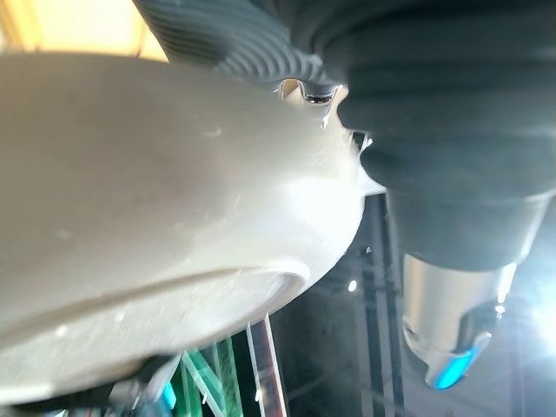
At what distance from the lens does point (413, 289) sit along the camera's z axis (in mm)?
101

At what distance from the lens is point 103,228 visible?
0.075 meters

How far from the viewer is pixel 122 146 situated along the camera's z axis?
7.5cm

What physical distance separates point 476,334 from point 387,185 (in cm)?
6.7

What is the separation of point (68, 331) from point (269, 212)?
108 millimetres

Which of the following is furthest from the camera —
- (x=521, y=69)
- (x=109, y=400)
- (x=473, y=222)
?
(x=109, y=400)

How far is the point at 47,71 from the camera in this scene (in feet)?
0.223

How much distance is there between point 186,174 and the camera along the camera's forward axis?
0.266 feet

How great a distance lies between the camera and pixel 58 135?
0.070 meters

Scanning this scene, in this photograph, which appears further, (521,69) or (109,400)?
(109,400)

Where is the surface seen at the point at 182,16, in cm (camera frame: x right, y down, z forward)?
(-3.2, -6.4, 8.4)

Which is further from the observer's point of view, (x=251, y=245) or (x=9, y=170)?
(x=251, y=245)

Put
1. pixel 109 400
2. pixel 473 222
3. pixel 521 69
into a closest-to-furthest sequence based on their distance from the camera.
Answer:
pixel 521 69, pixel 473 222, pixel 109 400

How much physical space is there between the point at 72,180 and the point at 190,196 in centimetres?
3.0

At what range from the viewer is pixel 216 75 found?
8.3 cm

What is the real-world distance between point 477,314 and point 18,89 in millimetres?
150

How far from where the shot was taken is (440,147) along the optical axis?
66 mm

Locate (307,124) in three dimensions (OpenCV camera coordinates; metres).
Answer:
(0.009, -0.037, 0.099)

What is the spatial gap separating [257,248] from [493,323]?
9.0 centimetres

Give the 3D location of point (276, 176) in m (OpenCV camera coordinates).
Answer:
(-0.003, -0.017, 0.094)

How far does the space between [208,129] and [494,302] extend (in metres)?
0.110

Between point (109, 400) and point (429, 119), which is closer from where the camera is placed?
point (429, 119)

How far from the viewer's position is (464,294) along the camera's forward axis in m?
0.091
